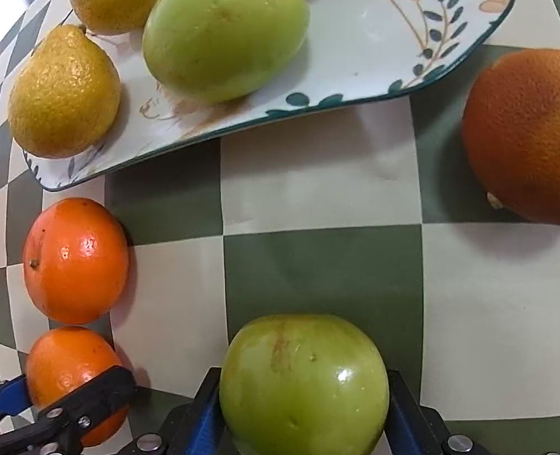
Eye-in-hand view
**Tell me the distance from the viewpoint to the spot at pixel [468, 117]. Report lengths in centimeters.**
8.3 centimeters.

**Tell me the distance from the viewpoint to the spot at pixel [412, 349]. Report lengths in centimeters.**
11.1 centimeters.

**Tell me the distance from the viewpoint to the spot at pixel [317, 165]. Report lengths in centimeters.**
12.9 centimeters.

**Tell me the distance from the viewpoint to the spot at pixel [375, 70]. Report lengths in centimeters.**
10.8 centimeters.

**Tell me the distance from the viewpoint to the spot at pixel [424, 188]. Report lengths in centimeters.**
11.4 centimeters.

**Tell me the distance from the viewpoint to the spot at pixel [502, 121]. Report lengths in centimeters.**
6.8 centimeters.

